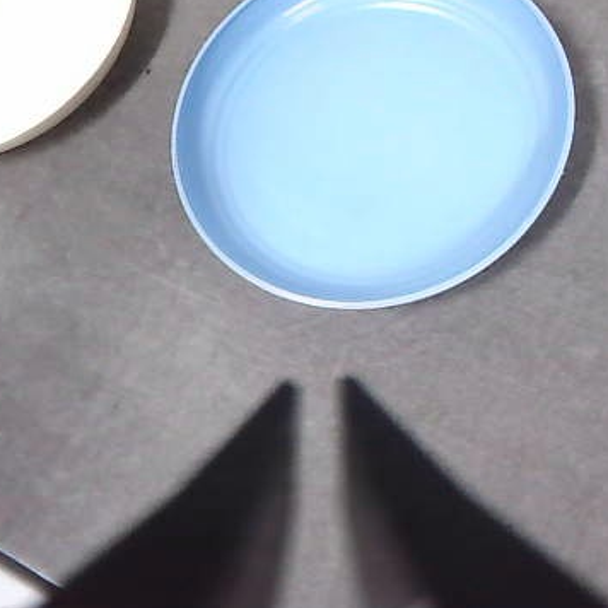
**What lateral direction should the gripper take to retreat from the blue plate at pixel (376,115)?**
Left.

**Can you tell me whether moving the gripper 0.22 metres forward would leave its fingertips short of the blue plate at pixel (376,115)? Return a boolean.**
True

